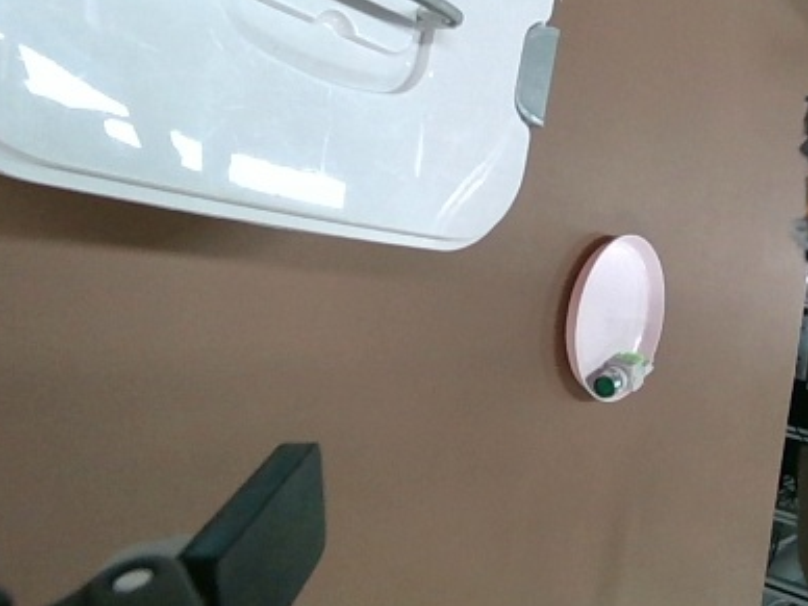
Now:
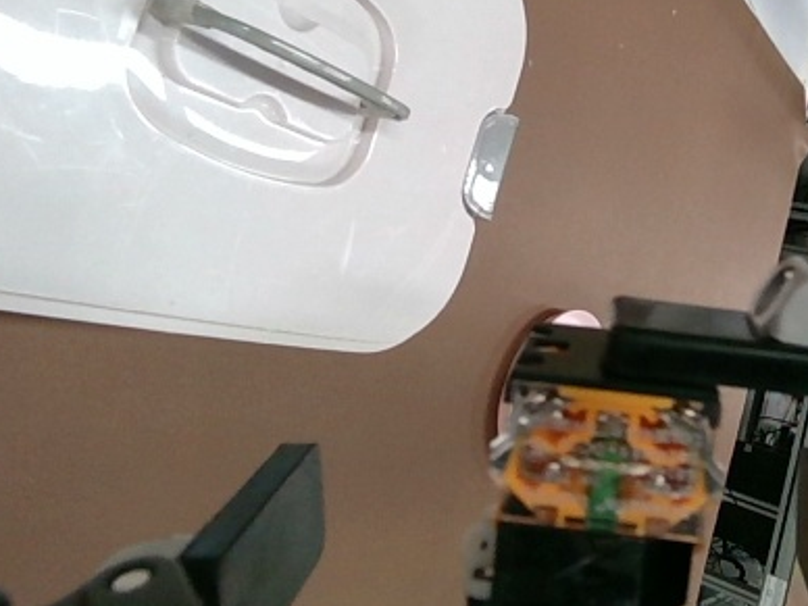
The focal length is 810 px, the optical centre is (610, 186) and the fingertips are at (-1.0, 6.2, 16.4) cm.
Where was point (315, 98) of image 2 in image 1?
[377, 13]
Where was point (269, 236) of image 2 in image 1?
[351, 138]
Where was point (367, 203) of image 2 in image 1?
[432, 109]
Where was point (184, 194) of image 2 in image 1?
[277, 100]
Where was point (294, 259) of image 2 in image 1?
[375, 160]
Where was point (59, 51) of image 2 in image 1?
out of view
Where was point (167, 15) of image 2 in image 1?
out of view
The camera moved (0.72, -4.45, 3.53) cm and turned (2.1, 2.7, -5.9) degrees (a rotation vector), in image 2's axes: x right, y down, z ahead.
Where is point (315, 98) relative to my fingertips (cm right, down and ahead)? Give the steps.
Match in image 1: (377, 13)
Lens distortion: small
With the camera's turn undone = (377, 13) rotated by (-2.1, -2.7, 5.9) degrees = (355, 16)
Shift in y = 16 − 98 = -82 px
Pixels from centre = 16 − 186 = -170 px
Depth = (focal length × move down − pixels from centre × move ahead) / shift = (810 × (-4.45) − (-170) × 3.53) / (-82) = (-3604.5 − (-600.1)) / (-82) = -3004.4 / (-82) = 36.6 cm
Right of the camera = (x − centre x) × depth / focal length = (315 − 610) × 36.6 / 810 = -13.3 cm
Down from the camera = (y − centre y) × depth / focal length = (98 − 186) × 36.6 / 810 = -4.0 cm
From the fingertips = (right, down, depth) − fingertips = (-13.3, -4.0, 36.6) − (-1.0, 6.2, 16.4) = (-12.3, -10.2, 20.2) cm
Between the fingers? no
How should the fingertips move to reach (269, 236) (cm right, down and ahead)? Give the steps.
Match in image 1: (351, 138)
Lens distortion: small
With the camera's turn undone = (351, 138) rotated by (-2.1, -2.7, 5.9) degrees = (314, 138)
Shift in y = 138 − 236 = -98 px
Pixels from centre = 138 − 186 = -48 px
Depth = (focal length × move down − pixels from centre × move ahead) / shift = (810 × (-4.45) − (-48) × 3.53) / (-98) = (-3604.5 − (-169.44)) / (-98) = -3435.06 / (-98) = 35.1 cm
Right of the camera = (x − centre x) × depth / focal length = (269 − 610) × 35.1 / 810 = -14.8 cm
Down from the camera = (y − centre y) × depth / focal length = (236 − 186) × 35.1 / 810 = 2.2 cm
From the fingertips = (right, down, depth) − fingertips = (-14.8, 2.2, 35.1) − (-1.0, 6.2, 16.4) = (-13.8, -4.0, 18.7) cm
Between the fingers? no
